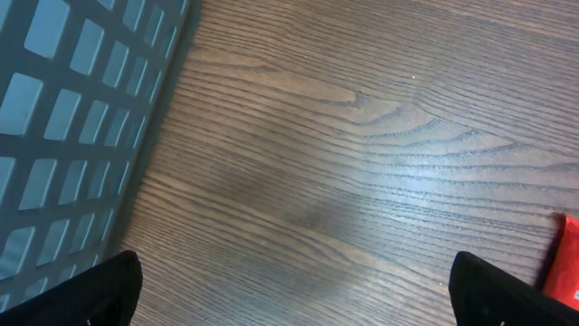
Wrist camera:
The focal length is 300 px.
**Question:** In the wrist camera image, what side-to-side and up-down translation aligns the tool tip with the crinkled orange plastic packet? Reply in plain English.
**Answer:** Roughly 201 millimeters to the right and 102 millimeters down.

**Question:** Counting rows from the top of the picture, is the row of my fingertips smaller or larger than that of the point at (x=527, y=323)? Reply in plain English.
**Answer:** The row number is smaller for the fingertips.

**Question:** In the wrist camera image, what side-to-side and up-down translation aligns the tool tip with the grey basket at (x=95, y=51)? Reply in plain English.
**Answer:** Roughly 102 millimeters to the left and 58 millimeters up.

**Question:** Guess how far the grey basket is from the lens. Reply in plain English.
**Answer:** Approximately 153 millimeters.

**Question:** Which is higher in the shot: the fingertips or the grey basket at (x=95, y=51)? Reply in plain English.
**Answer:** The grey basket at (x=95, y=51) is higher in the shot.

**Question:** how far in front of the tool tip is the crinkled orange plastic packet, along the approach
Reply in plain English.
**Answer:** Around 84 millimeters forward.

